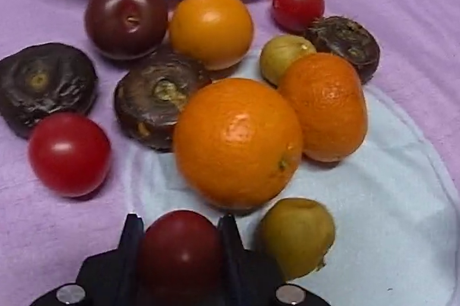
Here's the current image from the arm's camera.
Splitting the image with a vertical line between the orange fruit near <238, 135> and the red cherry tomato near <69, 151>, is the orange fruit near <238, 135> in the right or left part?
right
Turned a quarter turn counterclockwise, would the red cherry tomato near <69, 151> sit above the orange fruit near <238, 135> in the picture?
no
